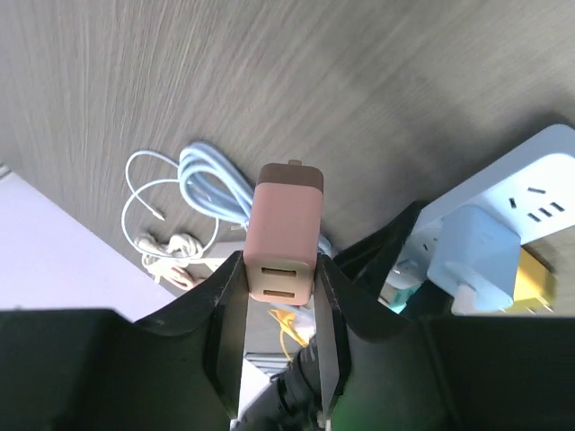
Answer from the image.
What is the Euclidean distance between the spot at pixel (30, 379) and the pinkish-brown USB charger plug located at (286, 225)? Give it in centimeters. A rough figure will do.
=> about 10 cm
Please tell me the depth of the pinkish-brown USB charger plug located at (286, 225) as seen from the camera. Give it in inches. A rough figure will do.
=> about 5 in
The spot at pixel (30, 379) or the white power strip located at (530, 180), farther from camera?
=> the white power strip located at (530, 180)
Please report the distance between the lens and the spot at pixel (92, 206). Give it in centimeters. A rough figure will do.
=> about 65 cm
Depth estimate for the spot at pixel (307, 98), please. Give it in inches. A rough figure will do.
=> about 10 in
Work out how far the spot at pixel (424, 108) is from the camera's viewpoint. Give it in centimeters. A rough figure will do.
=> about 21 cm
